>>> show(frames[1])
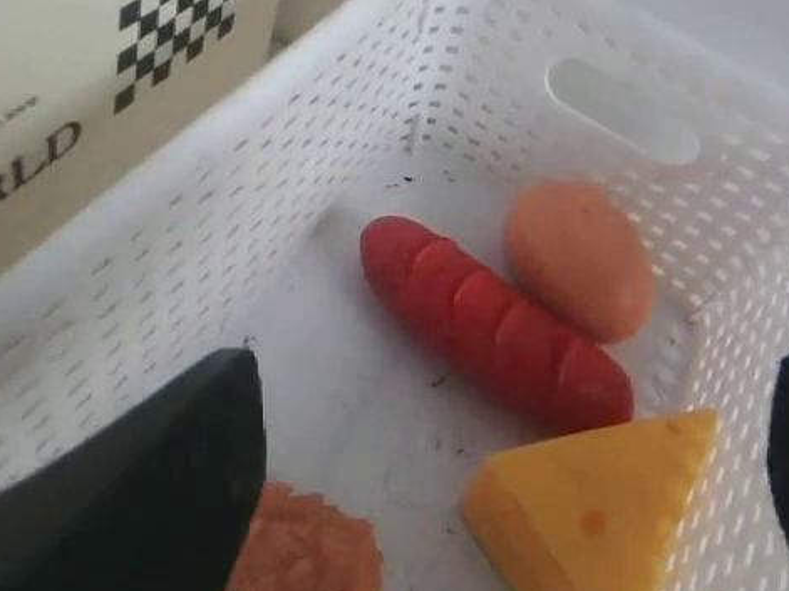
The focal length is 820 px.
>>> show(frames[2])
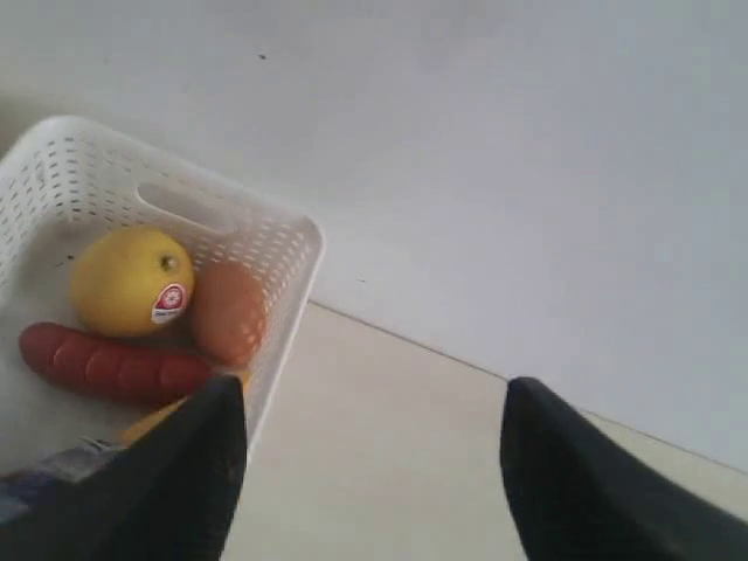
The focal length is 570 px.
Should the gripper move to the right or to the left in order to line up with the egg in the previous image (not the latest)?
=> right
